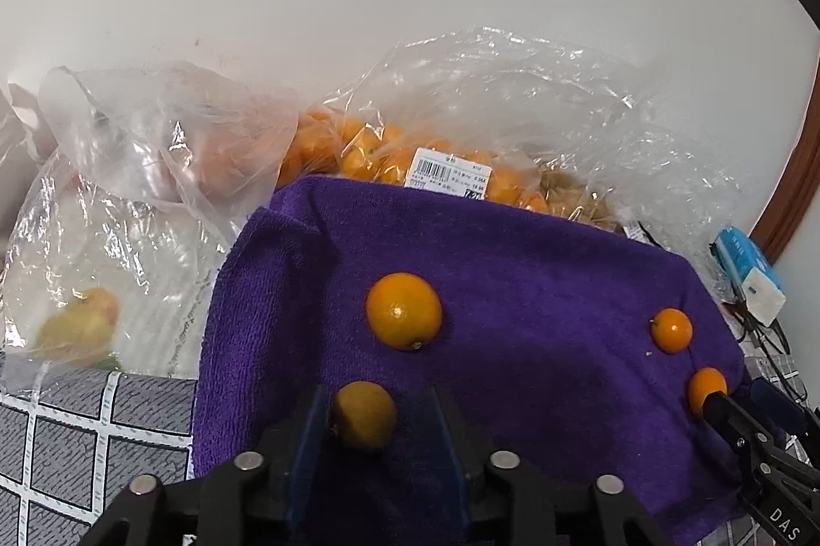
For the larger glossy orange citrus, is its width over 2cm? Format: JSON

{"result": true}

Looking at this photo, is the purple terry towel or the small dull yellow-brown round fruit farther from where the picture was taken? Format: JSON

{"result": "purple terry towel"}

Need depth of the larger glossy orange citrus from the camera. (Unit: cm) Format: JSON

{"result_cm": 14.6}

